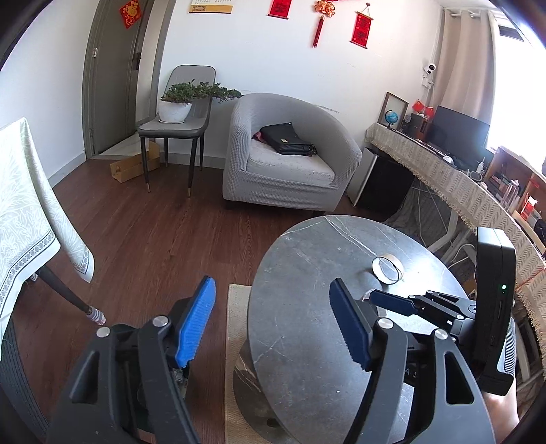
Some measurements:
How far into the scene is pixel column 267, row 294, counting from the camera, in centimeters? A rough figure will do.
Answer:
25
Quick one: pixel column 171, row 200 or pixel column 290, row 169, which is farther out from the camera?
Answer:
pixel column 171, row 200
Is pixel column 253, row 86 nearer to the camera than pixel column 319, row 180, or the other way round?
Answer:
pixel column 319, row 180
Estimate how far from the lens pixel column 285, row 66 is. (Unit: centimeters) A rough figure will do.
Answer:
117
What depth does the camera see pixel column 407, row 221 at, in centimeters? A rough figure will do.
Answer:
152
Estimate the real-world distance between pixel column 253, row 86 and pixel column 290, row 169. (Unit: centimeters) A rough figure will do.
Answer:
78
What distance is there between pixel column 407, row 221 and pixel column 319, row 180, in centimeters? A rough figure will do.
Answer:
103
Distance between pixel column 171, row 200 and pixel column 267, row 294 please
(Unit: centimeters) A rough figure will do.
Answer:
115
